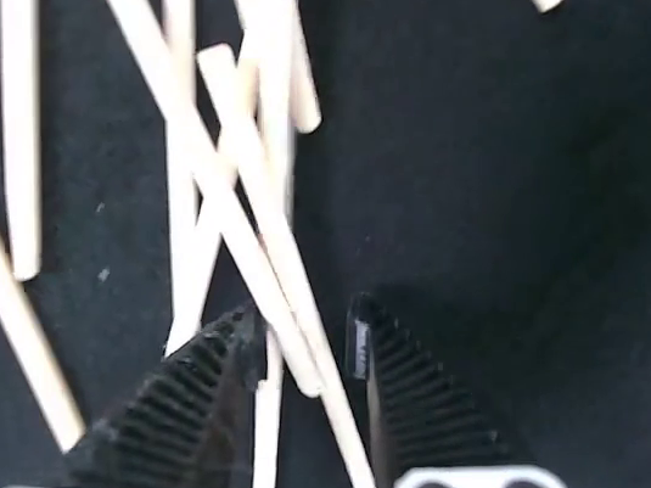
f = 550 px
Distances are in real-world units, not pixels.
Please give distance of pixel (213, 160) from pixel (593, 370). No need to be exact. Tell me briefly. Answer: My estimate is 0.11 m.
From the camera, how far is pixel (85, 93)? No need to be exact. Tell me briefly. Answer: It's 0.11 m away.
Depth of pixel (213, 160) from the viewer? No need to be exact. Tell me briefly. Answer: The depth is 0.12 m.
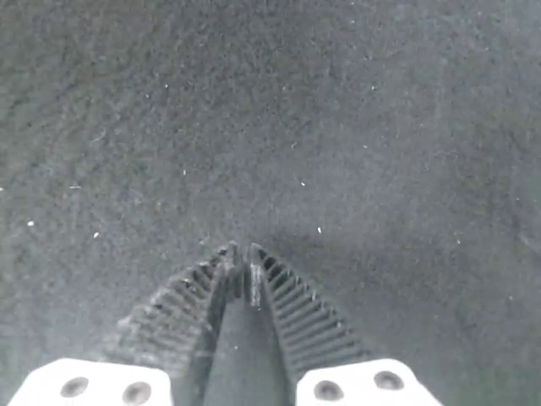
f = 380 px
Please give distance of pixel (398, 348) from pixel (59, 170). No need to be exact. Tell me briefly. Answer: My estimate is 0.14 m.
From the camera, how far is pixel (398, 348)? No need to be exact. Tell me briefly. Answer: It's 0.14 m away.
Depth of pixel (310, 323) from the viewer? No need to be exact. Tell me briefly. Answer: The depth is 0.10 m.
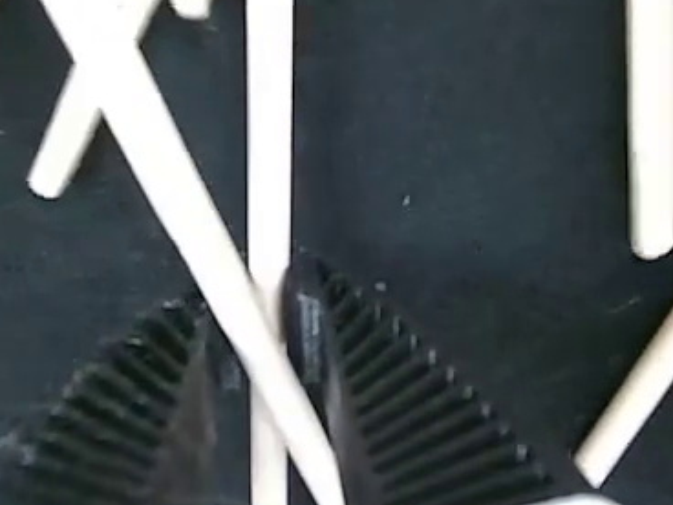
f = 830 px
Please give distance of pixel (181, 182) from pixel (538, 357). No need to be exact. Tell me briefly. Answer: My estimate is 0.07 m.
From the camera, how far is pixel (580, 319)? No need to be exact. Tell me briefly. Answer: It's 0.14 m away.
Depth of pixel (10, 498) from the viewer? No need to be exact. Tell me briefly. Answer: The depth is 0.09 m.
